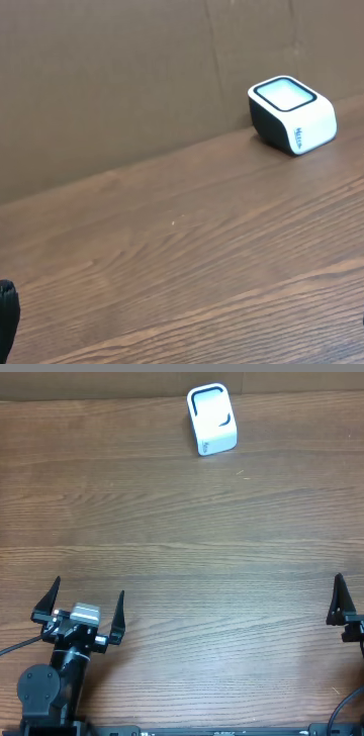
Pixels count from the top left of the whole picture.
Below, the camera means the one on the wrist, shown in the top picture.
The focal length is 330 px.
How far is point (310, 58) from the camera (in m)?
0.595
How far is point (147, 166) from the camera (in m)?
0.590
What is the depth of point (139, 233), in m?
0.424
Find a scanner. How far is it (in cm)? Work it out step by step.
Position in the image: (293, 113)
Opposite edges: (256, 130), (326, 98)
Size in pixels = √((326 − 256)² + (130 − 98)²) = 77 px
True size ≈ 11.4 cm
Distance = focal length × true size ÷ size in pixels = 330 × 11.4 ÷ 77 = 48.9 cm
